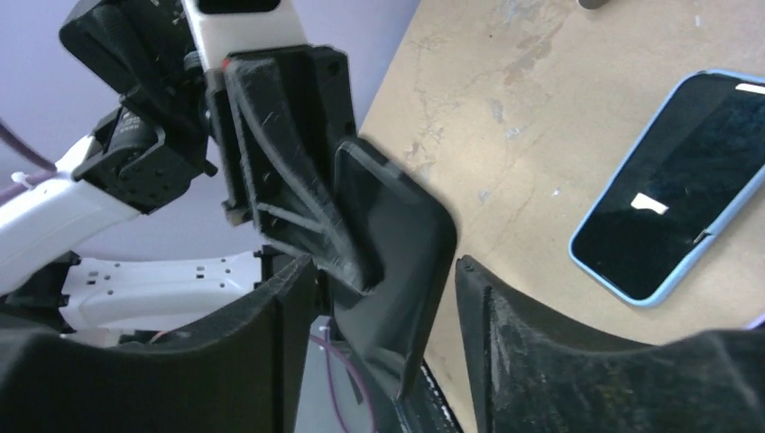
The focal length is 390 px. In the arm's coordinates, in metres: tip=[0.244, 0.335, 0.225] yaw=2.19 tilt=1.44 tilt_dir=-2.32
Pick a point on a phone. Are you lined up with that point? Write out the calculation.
Phone: at (689, 176)
Going straight down, the gripper lands at: (425, 271)
Offset right in the image ~ 0.051 m
Offset up in the image ~ 0.080 m
Image right, in the arm's axes = (cos(yaw), sin(yaw)) = (cos(2.19), sin(2.19)) = (-0.580, 0.814)
Image up, in the arm's axes = (-sin(yaw), cos(yaw)) = (-0.814, -0.580)
Move = offset right * image right + offset up * image up = 0.051 * (-0.580, 0.814) + 0.080 * (-0.814, -0.580) = (-0.095, -0.005) m
Goal = tip + move = (0.244, 0.335) + (-0.095, -0.005) = (0.149, 0.330) m
Distance to move = sqrt((-0.095)**2 + (-0.005)**2) = 0.095 m
Lined up (within 0.02 m)? 0.095 >= 0.02, so no
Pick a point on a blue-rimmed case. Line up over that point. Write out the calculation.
Blue-rimmed case: at (737, 203)
Going straight down, the gripper lands at: (425, 271)
Offset right in the image ~ 0.067 m
Offset up in the image ~ 0.054 m
Image right, in the arm's axes = (cos(yaw), sin(yaw)) = (cos(2.19), sin(2.19)) = (-0.580, 0.814)
Image up, in the arm's axes = (-sin(yaw), cos(yaw)) = (-0.814, -0.580)
Move = offset right * image right + offset up * image up = 0.067 * (-0.580, 0.814) + 0.054 * (-0.814, -0.580) = (-0.083, 0.023) m
Goal = tip + move = (0.244, 0.335) + (-0.083, 0.023) = (0.161, 0.358) m
Distance to move = sqrt((-0.083)**2 + 0.023**2) = 0.086 m
Lined up before moving (within 0.02 m)? 0.086 >= 0.02, so no
